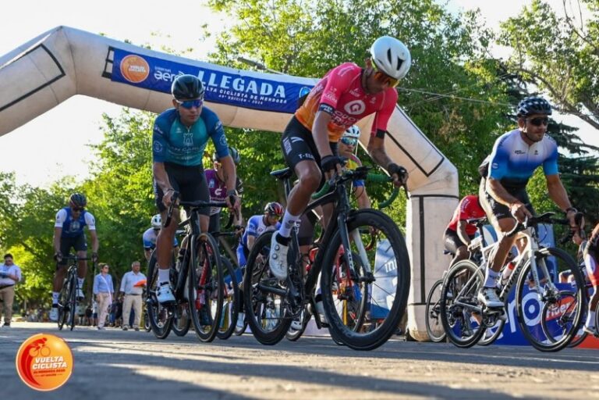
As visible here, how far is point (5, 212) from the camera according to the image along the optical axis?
6588 cm

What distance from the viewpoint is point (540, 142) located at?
8914 millimetres

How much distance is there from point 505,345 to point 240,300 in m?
4.53

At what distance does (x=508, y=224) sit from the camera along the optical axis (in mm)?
9055

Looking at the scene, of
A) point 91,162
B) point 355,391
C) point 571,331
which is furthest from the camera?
point 91,162

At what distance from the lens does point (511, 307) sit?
13.3m

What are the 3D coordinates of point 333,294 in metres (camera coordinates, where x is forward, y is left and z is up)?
(6.79, -0.23, -0.64)

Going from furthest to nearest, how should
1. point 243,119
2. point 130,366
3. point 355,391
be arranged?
1. point 243,119
2. point 130,366
3. point 355,391

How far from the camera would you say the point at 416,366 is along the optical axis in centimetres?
508

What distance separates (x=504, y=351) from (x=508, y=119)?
110ft

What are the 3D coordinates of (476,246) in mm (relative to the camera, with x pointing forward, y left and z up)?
(10156, -1777, -467)

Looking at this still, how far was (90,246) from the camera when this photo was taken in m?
51.7

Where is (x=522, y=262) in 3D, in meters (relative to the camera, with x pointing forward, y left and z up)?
(8.74, -1.93, -0.54)

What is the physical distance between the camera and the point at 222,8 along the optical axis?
42.6 meters

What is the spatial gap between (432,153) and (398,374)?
403 inches

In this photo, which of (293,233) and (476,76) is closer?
(293,233)

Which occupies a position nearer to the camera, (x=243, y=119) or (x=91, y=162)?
(x=243, y=119)

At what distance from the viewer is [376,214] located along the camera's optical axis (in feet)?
21.2

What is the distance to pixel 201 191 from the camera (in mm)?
9305

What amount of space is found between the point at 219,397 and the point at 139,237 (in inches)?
1885

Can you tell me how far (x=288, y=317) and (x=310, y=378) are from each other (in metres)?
3.28

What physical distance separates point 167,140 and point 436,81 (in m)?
26.3

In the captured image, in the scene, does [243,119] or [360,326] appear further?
[243,119]
